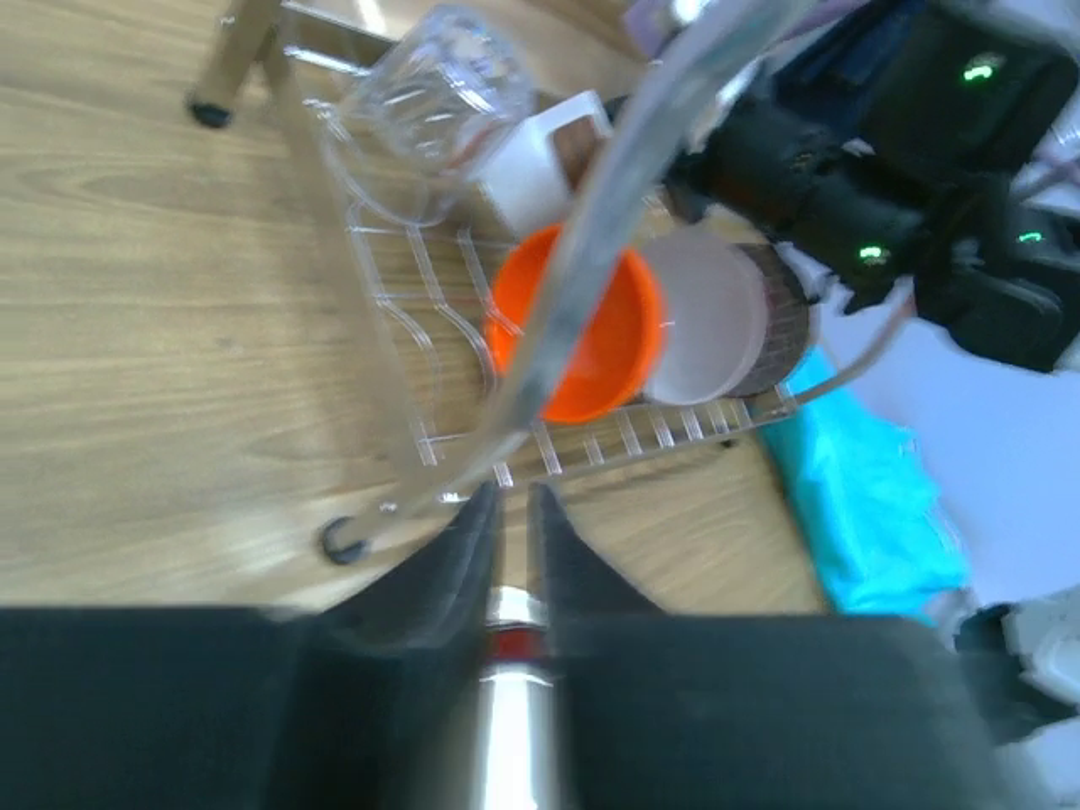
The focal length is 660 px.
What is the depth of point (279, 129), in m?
0.41
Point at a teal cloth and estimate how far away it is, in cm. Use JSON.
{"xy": [861, 490], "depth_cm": 69.0}
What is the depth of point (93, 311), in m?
0.30
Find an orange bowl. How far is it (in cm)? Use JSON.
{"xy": [616, 353], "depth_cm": 36.8}
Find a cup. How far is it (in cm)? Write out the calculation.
Location: (534, 172)
Endpoints: (499, 217), (601, 107)
Span in pixels = √((601 - 499)² + (217 - 107)²) = 150 px
Actual span ≈ 9.2 cm
Depth = focal length · actual span / span in pixels = 660 · 9.2 / 150 = 40.5 cm
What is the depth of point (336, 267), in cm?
38.8
